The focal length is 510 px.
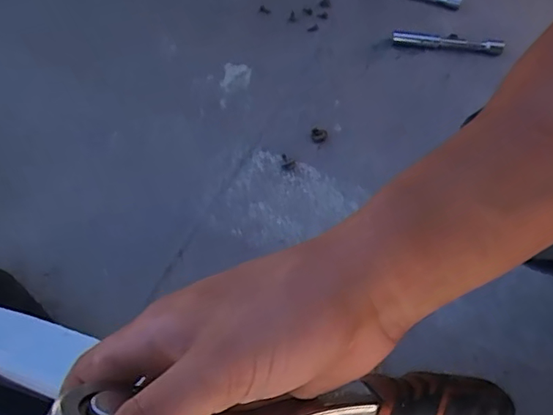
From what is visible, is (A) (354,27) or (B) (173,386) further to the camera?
(A) (354,27)

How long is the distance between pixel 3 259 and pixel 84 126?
0.219 meters

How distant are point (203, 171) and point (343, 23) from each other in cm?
34.9

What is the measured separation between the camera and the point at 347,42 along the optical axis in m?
0.796

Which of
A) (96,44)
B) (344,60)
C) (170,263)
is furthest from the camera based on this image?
(96,44)

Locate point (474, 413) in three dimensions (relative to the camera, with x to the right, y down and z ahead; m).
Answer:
(0.110, 0.115, 0.277)

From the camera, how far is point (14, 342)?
504 mm

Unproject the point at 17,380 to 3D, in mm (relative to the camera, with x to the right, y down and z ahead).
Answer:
(-230, 155, 504)

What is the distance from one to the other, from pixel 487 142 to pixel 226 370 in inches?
5.78

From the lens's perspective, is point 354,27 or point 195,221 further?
point 354,27

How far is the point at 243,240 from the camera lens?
2.133 ft

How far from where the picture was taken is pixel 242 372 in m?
0.175

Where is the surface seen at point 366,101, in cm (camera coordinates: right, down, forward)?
(13.5, -15.8, 74.7)

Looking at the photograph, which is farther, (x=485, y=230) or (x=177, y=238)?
(x=177, y=238)

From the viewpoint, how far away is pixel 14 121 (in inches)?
30.82

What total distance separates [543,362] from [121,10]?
809mm

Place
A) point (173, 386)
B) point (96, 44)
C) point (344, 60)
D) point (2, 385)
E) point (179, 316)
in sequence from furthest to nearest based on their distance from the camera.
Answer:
point (96, 44) → point (344, 60) → point (2, 385) → point (179, 316) → point (173, 386)

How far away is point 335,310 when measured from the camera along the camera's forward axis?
0.604ft

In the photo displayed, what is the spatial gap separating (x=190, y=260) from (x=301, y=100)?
0.293 meters

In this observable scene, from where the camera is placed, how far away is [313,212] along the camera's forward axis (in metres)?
0.667

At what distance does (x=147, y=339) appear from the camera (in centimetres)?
20.8

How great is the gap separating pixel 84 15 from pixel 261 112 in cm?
33.0

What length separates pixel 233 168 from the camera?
0.705 meters
